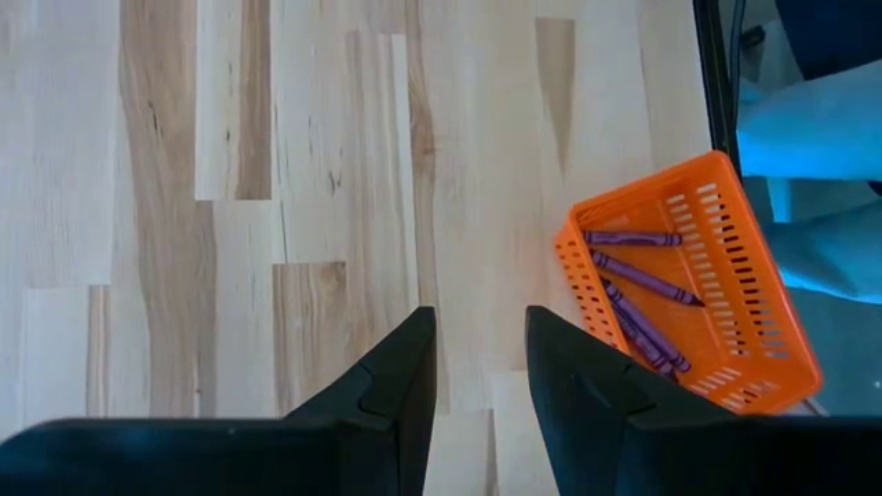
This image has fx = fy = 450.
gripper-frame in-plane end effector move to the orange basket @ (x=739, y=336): right 188 mm and down 100 mm
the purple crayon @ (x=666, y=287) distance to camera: 304 mm
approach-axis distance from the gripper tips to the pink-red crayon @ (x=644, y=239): 194 mm
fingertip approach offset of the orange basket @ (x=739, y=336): 165 mm
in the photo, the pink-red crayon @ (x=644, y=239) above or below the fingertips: above
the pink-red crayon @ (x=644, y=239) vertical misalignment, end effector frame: down 41 mm
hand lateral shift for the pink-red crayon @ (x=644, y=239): right 126 mm
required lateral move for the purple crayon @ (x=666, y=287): right
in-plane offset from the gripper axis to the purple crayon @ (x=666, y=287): right 141 mm and down 71 mm
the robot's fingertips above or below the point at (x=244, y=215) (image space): below
